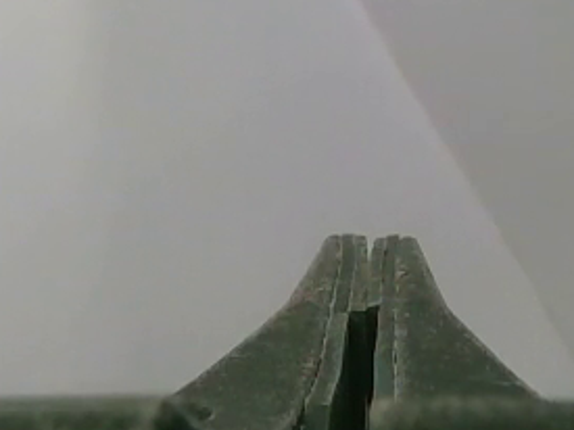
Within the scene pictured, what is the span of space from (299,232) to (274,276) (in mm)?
56

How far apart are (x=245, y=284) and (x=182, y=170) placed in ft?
0.45

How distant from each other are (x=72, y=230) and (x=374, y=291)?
0.73m

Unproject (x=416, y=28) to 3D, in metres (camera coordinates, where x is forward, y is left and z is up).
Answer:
(0.935, -0.151, 0.218)

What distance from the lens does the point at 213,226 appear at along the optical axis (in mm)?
876

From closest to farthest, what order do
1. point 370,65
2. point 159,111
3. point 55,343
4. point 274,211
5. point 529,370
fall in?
point 55,343
point 159,111
point 274,211
point 370,65
point 529,370

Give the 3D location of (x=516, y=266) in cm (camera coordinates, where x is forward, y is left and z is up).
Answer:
(107.0, -30.5, -6.9)

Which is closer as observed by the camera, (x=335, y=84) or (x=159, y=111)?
(x=159, y=111)

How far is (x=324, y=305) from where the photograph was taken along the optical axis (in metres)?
0.11

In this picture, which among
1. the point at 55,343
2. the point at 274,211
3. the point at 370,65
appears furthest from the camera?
the point at 370,65

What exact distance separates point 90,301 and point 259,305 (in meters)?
0.18

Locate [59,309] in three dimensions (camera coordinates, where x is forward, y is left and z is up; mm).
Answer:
(801, 206, -86)

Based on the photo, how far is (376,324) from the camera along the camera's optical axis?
0.10 metres

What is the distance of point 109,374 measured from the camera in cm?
82.1

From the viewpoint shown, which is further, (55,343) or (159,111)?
(159,111)

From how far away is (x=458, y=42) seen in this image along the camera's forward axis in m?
0.90

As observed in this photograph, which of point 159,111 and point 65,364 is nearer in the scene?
point 65,364

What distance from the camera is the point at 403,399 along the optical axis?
0.255 ft

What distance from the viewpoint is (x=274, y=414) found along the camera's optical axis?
75 mm

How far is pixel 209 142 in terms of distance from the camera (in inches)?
34.59

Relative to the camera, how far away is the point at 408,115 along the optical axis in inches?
39.40

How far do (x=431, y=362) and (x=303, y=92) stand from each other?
0.86m

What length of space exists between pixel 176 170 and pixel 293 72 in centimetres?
17.9
